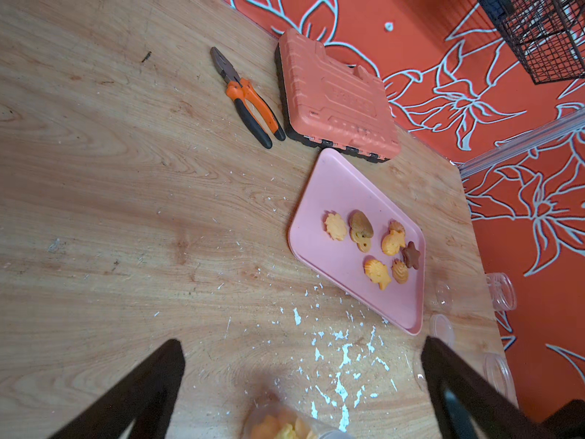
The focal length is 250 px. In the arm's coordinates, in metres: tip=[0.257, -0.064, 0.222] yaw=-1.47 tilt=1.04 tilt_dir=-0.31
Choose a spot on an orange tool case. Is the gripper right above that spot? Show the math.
Orange tool case: pixel (337, 98)
Spot straight below the gripper: (188, 343)
Gap right in the picture ~ 0.174 m
Gap up in the picture ~ 0.369 m
Picture right, in the arm's axes = (cos(yaw), sin(yaw)) = (cos(-1.47), sin(-1.47)) = (0.101, -0.995)
Picture up, in the arm's axes = (-sin(yaw), cos(yaw)) = (0.995, 0.101)
Move = gap right * picture right + gap up * picture up = 0.174 * (0.101, -0.995) + 0.369 * (0.995, 0.101) = (0.385, -0.136) m
Goal = tip + move = (0.257, -0.064) + (0.385, -0.136) = (0.642, -0.200) m
Length of the move = sqrt(0.385**2 + (-0.136)**2) = 0.408 m
Lined up (within 0.02 m)? 0.408 >= 0.02, so no
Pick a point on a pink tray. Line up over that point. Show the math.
Pink tray: pixel (340, 182)
Spot straight below the gripper: (188, 343)
Gap right in the picture ~ 0.223 m
Gap up in the picture ~ 0.251 m
Picture right, in the arm's axes = (cos(yaw), sin(yaw)) = (cos(-1.47), sin(-1.47)) = (0.101, -0.995)
Picture up, in the arm's axes = (-sin(yaw), cos(yaw)) = (0.995, 0.101)
Move = gap right * picture right + gap up * picture up = 0.223 * (0.101, -0.995) + 0.251 * (0.995, 0.101) = (0.272, -0.197) m
Goal = tip + move = (0.257, -0.064) + (0.272, -0.197) = (0.529, -0.261) m
Length of the move = sqrt(0.272**2 + (-0.197)**2) = 0.336 m
Lined up before the move (within 0.02 m)? 0.336 >= 0.02, so no
